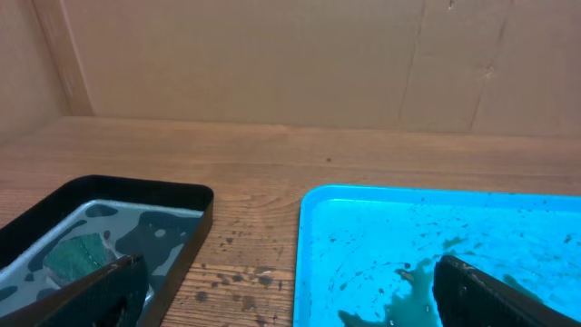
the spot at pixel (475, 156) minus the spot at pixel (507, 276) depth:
8.7 inches
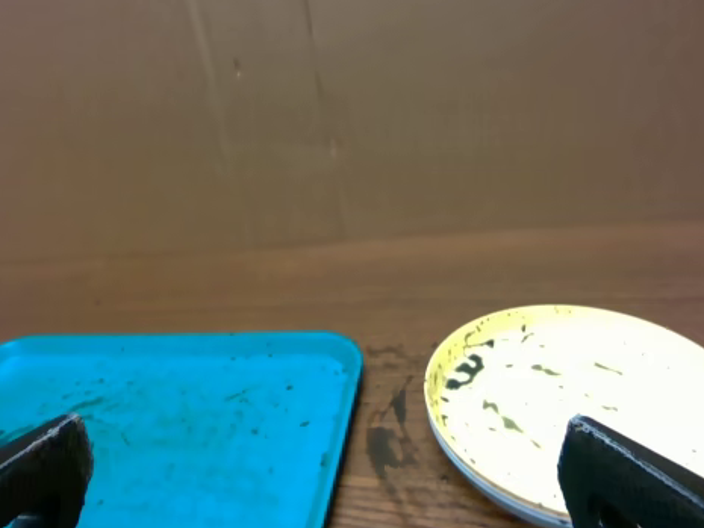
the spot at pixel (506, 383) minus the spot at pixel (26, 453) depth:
11.0 inches
